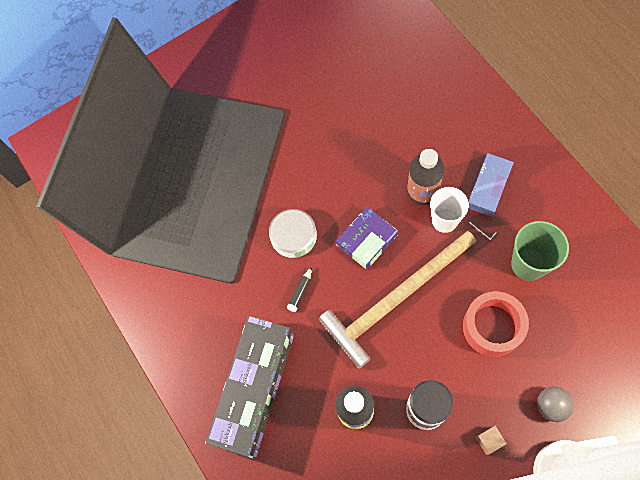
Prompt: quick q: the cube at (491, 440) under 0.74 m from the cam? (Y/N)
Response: N

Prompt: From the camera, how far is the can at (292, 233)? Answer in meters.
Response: 1.28 m

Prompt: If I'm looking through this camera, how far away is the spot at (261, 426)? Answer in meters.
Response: 1.17 m

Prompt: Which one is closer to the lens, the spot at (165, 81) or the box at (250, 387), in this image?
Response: The box at (250, 387)

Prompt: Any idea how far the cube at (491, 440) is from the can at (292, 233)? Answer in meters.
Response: 0.48 m

